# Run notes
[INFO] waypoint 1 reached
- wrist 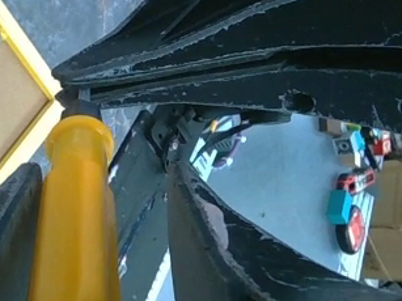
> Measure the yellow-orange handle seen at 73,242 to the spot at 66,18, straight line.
The Euclidean distance from the yellow-orange handle seen at 73,242 to the spot at 66,18 measures 43.3 centimeters.
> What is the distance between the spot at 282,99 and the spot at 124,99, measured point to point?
Going straight from the spot at 282,99 to the spot at 124,99 covers 5.1 centimeters.
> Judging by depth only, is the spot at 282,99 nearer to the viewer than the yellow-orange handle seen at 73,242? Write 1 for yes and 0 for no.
0
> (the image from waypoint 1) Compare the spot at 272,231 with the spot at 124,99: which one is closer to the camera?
Of the spot at 124,99 and the spot at 272,231, the one nearer the lens is the spot at 124,99.
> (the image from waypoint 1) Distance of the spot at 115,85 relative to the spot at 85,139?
The distance separating the spot at 85,139 and the spot at 115,85 is roughly 4.6 centimeters.
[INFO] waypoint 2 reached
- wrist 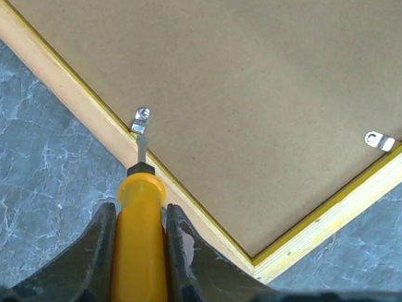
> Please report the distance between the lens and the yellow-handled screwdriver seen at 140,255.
The distance between the lens and the yellow-handled screwdriver seen at 140,255 is 11.2 centimeters.
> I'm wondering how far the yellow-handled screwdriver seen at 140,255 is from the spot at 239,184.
The 3D distance between the spot at 239,184 and the yellow-handled screwdriver seen at 140,255 comes to 14.6 centimeters.
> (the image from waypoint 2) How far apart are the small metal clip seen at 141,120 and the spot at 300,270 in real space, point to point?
distance from the small metal clip seen at 141,120 to the spot at 300,270 is roughly 14.8 centimeters
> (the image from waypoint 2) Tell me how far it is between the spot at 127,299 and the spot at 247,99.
distance from the spot at 127,299 to the spot at 247,99 is roughly 16.4 centimeters
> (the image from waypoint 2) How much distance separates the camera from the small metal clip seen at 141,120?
The small metal clip seen at 141,120 has a depth from the camera of 23.8 centimeters.
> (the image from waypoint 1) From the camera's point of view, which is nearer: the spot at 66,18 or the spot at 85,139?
Checking the spot at 66,18 against the spot at 85,139, the one with less depth is the spot at 85,139.
